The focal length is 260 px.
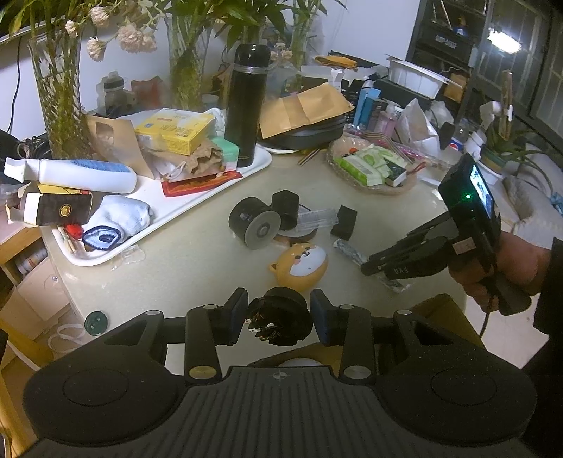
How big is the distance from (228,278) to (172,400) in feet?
0.875

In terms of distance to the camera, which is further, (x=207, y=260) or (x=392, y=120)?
(x=392, y=120)

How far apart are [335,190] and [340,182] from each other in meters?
0.041

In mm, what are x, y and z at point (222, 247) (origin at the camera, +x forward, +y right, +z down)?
(346, -76, 17)

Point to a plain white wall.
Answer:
(116, 59)

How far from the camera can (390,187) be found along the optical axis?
52.1 cm

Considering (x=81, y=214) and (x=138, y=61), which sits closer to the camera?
(x=81, y=214)

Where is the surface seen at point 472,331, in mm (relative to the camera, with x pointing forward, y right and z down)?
(205, 204, 102)

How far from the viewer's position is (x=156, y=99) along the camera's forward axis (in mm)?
663

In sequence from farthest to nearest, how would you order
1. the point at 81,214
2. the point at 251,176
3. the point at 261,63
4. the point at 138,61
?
the point at 138,61 → the point at 251,176 → the point at 261,63 → the point at 81,214

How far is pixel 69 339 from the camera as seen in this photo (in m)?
0.543

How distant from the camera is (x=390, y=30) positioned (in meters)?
0.989

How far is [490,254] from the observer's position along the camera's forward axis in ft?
0.603

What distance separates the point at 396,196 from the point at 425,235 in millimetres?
285

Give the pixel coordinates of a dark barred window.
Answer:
(520, 67)

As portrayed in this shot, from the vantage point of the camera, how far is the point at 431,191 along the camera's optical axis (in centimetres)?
58.8

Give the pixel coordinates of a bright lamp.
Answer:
(504, 40)

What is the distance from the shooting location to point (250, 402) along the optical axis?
5.1cm

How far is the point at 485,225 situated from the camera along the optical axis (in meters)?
0.186

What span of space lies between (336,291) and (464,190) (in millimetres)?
200
